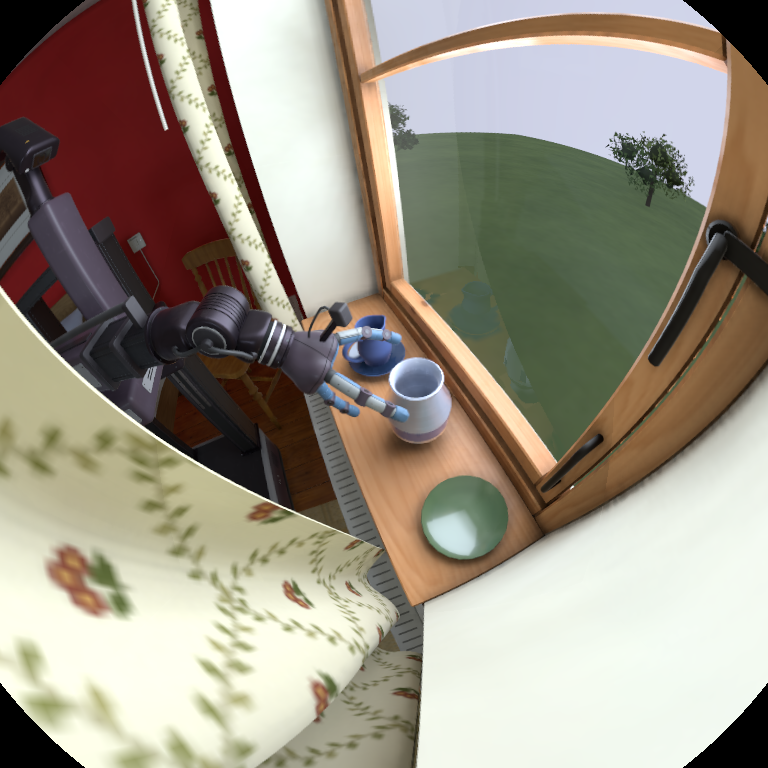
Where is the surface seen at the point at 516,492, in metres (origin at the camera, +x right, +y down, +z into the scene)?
(0.223, 0.183, 0.437)

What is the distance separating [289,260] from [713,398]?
2.555 feet

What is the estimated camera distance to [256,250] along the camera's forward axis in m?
0.543

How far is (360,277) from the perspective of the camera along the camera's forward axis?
30.49 inches

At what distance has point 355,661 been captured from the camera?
126 millimetres

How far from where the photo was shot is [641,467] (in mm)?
178

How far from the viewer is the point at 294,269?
68.1cm

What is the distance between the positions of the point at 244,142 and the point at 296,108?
89.2cm

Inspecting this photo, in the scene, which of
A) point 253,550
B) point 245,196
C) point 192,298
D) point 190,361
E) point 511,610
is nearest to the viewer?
point 511,610

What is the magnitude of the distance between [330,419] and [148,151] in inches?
58.55

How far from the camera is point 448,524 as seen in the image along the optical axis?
1.383 ft

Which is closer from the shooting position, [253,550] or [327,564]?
[253,550]

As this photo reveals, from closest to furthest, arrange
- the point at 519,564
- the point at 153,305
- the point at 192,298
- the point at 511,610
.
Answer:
the point at 511,610
the point at 519,564
the point at 153,305
the point at 192,298

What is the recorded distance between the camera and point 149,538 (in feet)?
0.275

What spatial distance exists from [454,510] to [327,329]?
13.29 inches

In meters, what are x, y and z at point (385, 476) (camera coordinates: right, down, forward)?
(0.003, 0.160, 0.491)

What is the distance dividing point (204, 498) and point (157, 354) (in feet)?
1.066

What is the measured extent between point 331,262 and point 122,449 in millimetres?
729

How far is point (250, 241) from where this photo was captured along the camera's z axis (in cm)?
52.2

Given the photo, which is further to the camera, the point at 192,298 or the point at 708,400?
the point at 192,298

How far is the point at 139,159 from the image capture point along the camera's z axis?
0.718m

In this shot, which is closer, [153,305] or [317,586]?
[317,586]

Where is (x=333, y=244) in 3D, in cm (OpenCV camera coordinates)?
(-12.7, -35.0, 67.3)
